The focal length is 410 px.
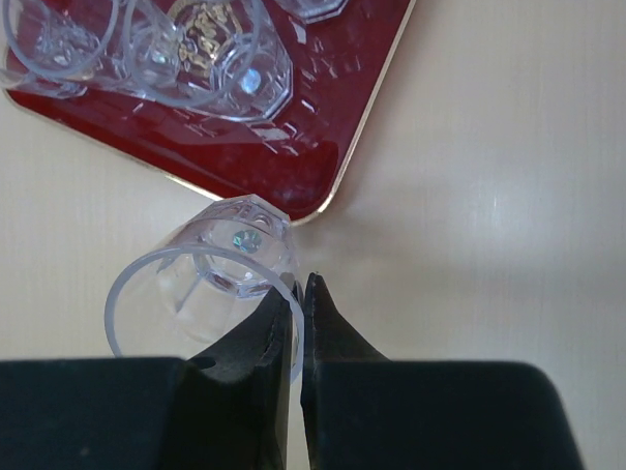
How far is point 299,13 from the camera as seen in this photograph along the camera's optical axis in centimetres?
22.1

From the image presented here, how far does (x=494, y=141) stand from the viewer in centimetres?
20.4

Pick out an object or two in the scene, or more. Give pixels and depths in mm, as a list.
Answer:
- flat dark red rectangular tray (324, 107): 224 mm
- light wood table (500, 189): 204 mm

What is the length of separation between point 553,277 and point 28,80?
332 mm

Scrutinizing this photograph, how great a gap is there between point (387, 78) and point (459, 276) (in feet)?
0.366

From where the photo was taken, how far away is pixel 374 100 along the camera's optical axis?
8.04 inches

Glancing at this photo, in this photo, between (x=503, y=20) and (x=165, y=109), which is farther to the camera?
(x=165, y=109)

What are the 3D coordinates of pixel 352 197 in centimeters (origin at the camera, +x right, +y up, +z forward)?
(2.2, 2.1, 22.5)

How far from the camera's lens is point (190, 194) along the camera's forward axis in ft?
0.826

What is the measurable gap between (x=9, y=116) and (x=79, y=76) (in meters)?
0.081

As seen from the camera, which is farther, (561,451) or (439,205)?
(439,205)

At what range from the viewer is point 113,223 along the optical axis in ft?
0.880

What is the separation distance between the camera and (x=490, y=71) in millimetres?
204

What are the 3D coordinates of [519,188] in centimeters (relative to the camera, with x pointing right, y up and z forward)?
(10.3, 2.3, 20.2)

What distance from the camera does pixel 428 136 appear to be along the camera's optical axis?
213 millimetres

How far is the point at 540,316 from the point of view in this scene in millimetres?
201

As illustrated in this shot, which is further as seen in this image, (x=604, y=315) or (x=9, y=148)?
(x=9, y=148)

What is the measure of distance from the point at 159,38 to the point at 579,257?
0.262 metres
